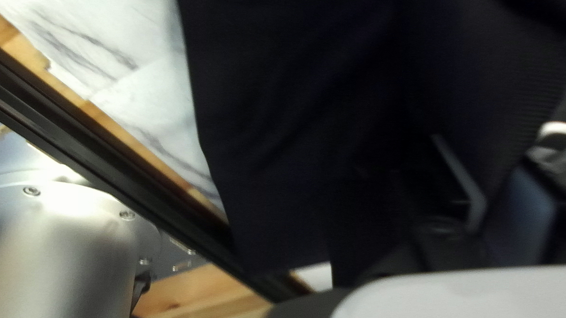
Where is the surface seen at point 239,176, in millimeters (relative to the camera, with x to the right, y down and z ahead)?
(-23, 9, 261)

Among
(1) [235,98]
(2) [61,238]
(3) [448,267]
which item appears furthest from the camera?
(2) [61,238]

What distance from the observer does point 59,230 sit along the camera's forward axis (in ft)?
0.888

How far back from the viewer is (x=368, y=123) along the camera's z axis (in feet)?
0.807

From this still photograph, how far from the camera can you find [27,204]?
11.04 inches

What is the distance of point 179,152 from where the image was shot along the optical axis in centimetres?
27.1

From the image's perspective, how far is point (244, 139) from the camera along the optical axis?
0.246 m

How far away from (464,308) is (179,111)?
7.66 inches

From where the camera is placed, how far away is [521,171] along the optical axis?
0.135 m

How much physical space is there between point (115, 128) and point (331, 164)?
0.375 feet

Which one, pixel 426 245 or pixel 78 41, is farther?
pixel 78 41

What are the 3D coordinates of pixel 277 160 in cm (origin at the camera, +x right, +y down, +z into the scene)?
(-0.3, 0.1, 25.8)

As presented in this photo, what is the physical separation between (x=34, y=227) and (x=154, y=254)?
94 millimetres

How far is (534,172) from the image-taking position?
0.134 m

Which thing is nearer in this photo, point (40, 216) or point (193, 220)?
point (40, 216)

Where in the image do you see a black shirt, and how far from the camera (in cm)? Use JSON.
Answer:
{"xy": [290, 89], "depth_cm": 23.1}

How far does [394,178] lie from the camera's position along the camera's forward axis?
14.4cm

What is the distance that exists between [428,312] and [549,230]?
6.7cm
